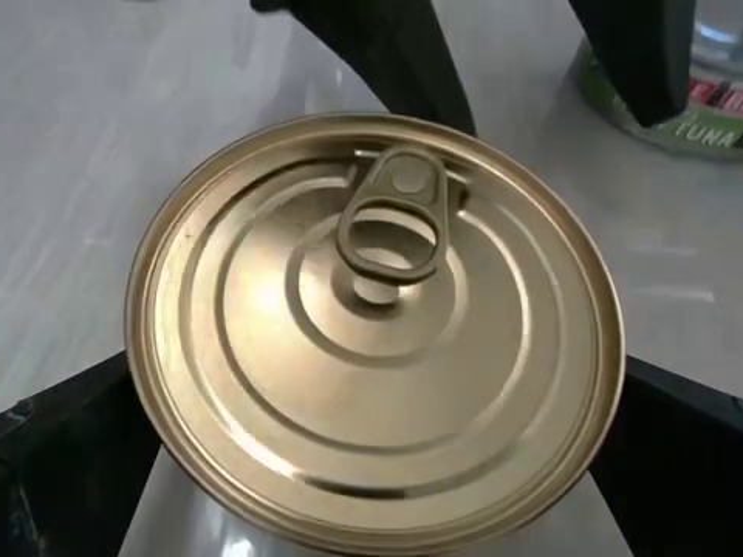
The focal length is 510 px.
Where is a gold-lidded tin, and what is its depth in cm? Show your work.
Pixel: (376, 350)
Edge pixels: (127, 334), (621, 334)
Size in the image = 621 - 127 = 494 px
Real size ≈ 8.3 cm
Distance from the camera = focal length * real size / size in the image = 510 * 8.3 / 494 = 8.6 cm
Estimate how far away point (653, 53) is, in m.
0.126
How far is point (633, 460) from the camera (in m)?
0.083
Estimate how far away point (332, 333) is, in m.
0.087
